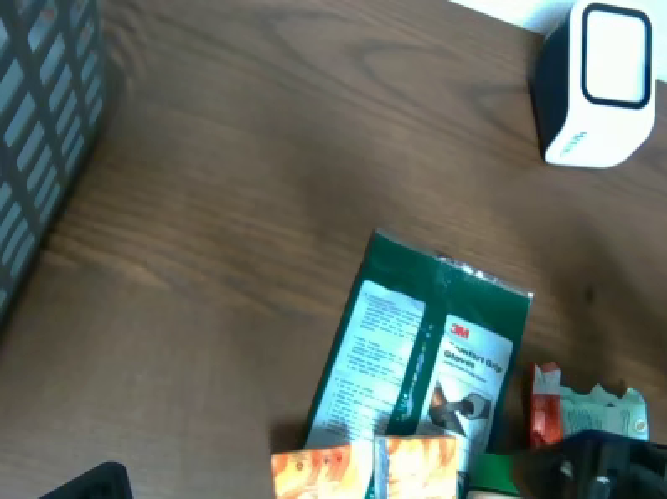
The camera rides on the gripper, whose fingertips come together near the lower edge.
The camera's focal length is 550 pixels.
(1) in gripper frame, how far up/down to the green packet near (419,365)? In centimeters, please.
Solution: down by 14.8 centimeters
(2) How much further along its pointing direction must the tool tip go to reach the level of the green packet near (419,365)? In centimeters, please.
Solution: 27.2 centimeters
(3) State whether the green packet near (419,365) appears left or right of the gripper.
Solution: right
